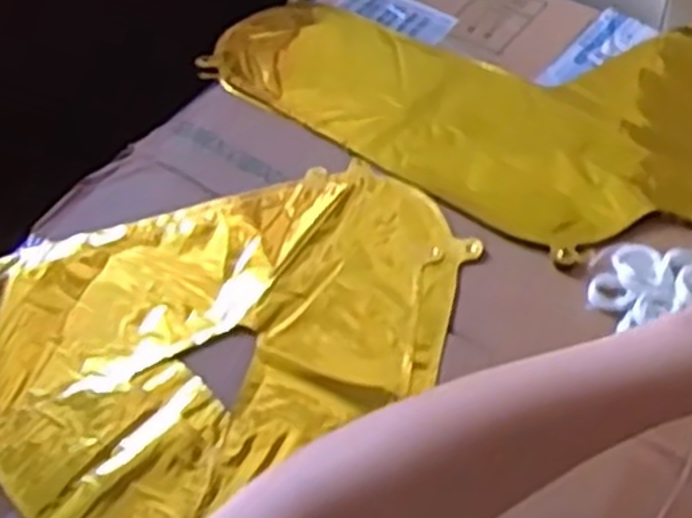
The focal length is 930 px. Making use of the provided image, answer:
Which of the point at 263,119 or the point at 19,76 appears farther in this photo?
the point at 19,76

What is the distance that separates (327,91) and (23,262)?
0.825ft

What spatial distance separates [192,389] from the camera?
0.574 metres

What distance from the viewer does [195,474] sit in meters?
0.536

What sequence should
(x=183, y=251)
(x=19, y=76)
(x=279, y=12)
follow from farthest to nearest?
(x=19, y=76) > (x=279, y=12) > (x=183, y=251)

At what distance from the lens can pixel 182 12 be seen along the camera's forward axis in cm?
106.5

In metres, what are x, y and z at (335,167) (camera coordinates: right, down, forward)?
(-0.008, -0.066, 0.663)

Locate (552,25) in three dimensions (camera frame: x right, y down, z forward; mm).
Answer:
(166, -188, 733)

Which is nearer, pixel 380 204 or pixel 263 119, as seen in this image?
pixel 380 204

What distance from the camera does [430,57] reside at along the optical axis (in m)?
0.729

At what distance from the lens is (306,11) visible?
0.789 meters

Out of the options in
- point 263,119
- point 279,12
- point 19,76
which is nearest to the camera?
point 263,119

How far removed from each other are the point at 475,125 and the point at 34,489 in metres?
0.381

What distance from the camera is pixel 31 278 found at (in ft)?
2.093

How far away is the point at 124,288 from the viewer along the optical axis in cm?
61.0

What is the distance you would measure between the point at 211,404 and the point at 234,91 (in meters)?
0.285

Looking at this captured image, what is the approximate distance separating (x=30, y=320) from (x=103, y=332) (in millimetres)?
61

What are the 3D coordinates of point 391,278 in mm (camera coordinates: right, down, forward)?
(29, 13, 598)

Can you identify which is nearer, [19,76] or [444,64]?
[444,64]

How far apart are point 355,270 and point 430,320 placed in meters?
0.061

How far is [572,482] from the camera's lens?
50.5 cm

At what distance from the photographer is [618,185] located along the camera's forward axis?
0.623 meters

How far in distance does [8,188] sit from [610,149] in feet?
2.272
